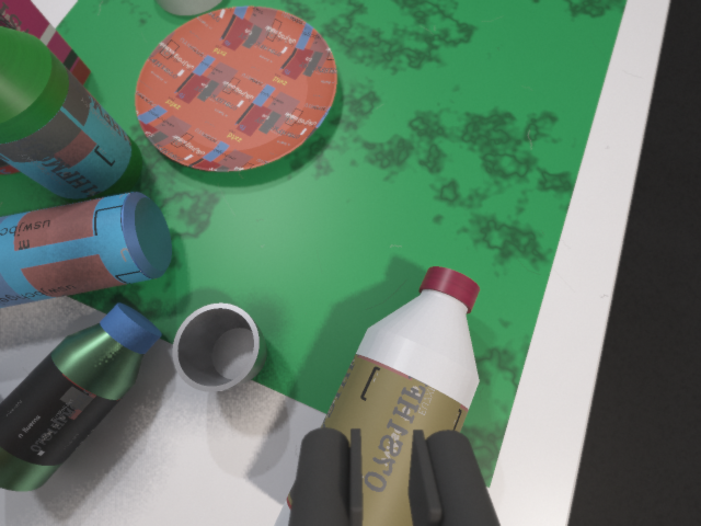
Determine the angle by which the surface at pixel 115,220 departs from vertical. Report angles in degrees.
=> 87°
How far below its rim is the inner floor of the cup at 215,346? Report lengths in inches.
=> 1.4 in
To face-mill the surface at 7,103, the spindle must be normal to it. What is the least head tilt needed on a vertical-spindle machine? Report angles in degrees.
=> 54°
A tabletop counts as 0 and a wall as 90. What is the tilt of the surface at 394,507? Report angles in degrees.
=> 24°
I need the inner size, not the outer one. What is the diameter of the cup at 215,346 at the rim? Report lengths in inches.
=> 1.6 in
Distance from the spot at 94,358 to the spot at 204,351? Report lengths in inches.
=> 2.1 in
